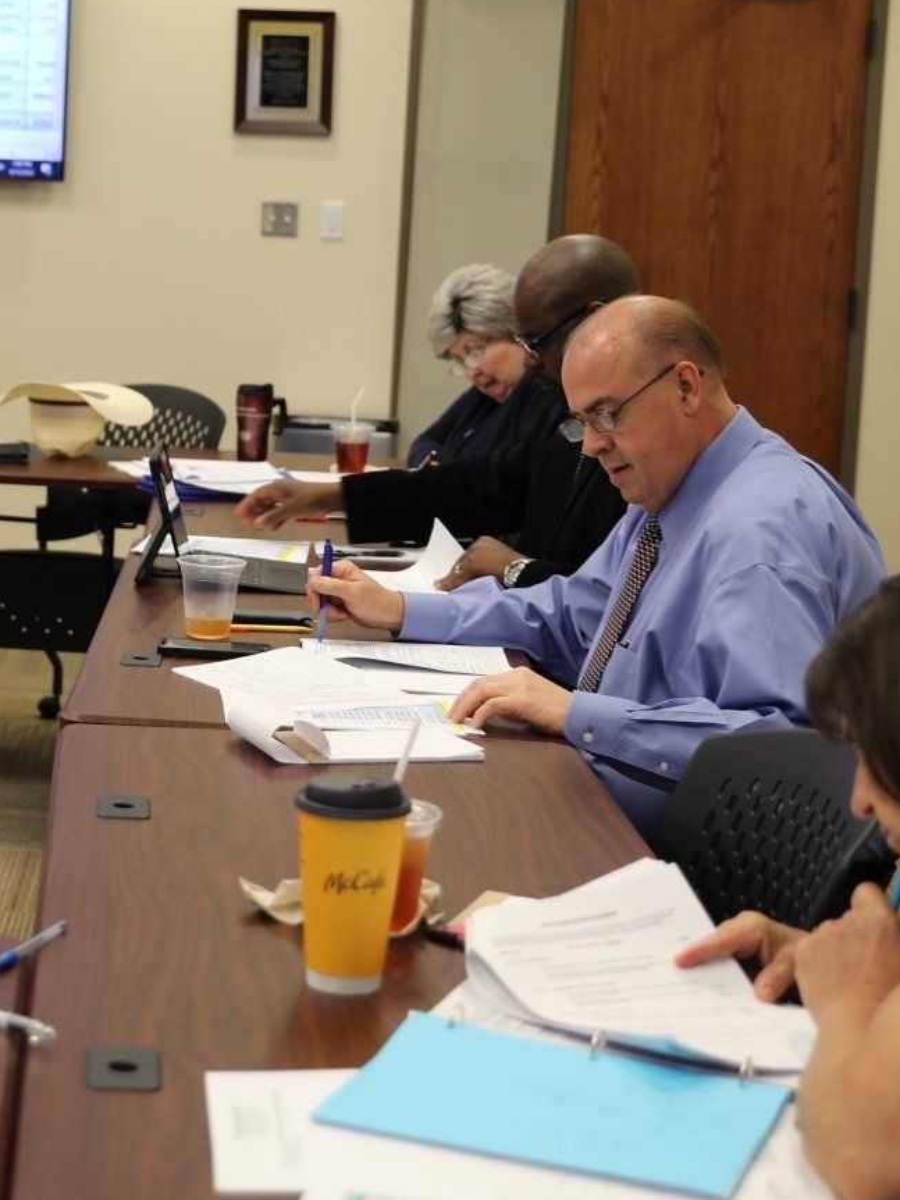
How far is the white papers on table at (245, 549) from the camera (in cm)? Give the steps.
Edges: (182, 544), (314, 554)
Real size ≈ 22.8 cm
Size in pixels = √((314 - 182)² + (554 - 544)²) = 132 px
Focal length ≈ 2070 px
Depth = focal length · real size / size in pixels = 2070 · 22.8 / 132 = 357.5 cm
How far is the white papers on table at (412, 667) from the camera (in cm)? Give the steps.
Edges: (313, 650), (509, 660)
Real size ≈ 25.8 cm
Size in pixels = √((509 - 313)² + (660 - 650)²) = 196 px
Depth = focal length · real size / size in pixels = 2070 · 25.8 / 196 = 272.5 cm
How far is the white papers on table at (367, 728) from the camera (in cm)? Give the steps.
Edges: (226, 723), (483, 735)
Real size ≈ 28.3 cm
Size in pixels = √((483 - 226)² + (735 - 723)²) = 257 px
Depth = focal length · real size / size in pixels = 2070 · 28.3 / 257 = 227.9 cm
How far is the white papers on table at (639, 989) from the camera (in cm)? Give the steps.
Edges: (463, 939), (809, 1017)
Real size ≈ 26.9 cm
Size in pixels = √((809 - 463)² + (1017 - 939)²) = 355 px
Depth = focal length · real size / size in pixels = 2070 · 26.9 / 355 = 156.9 cm
